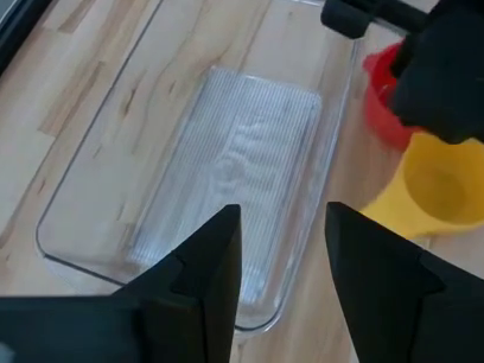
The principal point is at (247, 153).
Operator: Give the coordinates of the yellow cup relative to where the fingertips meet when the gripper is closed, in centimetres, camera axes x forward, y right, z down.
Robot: 20.8, 15.2, 1.7
